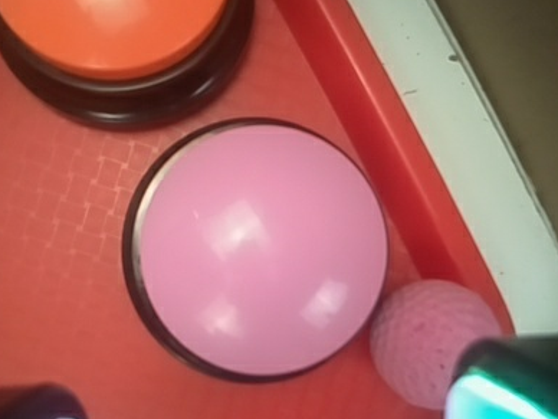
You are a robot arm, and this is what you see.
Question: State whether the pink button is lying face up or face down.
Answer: face up

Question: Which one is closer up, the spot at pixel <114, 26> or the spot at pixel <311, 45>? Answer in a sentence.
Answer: Measured from the camera, the closer of the spot at pixel <114, 26> and the spot at pixel <311, 45> is the spot at pixel <114, 26>.

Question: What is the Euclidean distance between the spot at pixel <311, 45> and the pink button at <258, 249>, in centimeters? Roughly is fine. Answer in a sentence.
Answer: Between the spot at pixel <311, 45> and the pink button at <258, 249>, the distance is 8 cm.

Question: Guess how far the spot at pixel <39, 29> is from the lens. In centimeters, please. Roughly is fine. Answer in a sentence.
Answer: The spot at pixel <39, 29> is at a depth of 13 cm.

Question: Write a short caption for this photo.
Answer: Colourful push buttons and a dimpled ball

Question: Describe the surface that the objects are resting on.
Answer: They are resting on a red surface with a raised red edge, like a tray.

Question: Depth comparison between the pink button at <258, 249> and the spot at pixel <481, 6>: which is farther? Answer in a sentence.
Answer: From the camera's viewpoint, the farther of the pink button at <258, 249> and the spot at pixel <481, 6> is the spot at pixel <481, 6>.

